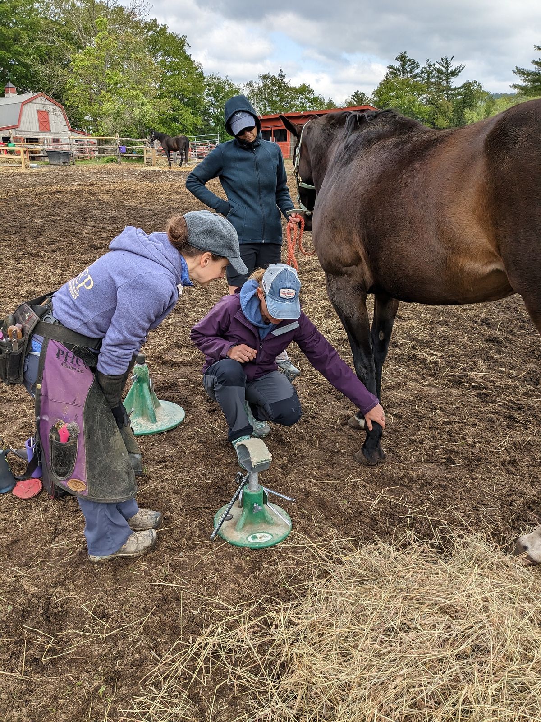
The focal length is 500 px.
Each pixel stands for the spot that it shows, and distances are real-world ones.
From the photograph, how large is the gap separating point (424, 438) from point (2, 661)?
2.62 m

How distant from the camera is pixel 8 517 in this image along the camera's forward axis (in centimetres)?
261

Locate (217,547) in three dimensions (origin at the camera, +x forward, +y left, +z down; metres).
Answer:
(2.44, 0.26, 0.91)

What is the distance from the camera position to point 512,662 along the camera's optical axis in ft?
5.50

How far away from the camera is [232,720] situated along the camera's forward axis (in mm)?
1678

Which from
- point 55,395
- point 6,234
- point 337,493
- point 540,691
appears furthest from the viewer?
point 6,234

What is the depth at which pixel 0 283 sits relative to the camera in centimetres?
586

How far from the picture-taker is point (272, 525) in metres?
2.55

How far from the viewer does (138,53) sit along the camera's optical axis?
1341 inches

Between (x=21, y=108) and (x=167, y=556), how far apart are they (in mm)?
39803

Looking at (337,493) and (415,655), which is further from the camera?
(337,493)

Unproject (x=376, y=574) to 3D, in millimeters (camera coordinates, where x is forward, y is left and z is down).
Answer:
(2197, -469, 944)

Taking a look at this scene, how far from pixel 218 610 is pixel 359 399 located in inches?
50.5

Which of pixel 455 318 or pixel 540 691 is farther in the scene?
pixel 455 318

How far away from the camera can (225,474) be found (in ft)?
9.87

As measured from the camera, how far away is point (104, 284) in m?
2.02

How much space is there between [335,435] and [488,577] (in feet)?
4.90

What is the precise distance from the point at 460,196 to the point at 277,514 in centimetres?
184

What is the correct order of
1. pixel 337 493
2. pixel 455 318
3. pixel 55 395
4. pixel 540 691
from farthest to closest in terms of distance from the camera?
pixel 455 318 > pixel 337 493 > pixel 55 395 > pixel 540 691

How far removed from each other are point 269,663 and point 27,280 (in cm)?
546

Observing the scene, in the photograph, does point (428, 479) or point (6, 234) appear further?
point (6, 234)

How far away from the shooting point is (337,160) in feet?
11.3

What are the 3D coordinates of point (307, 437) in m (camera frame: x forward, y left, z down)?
(3.42, -0.26, 0.53)
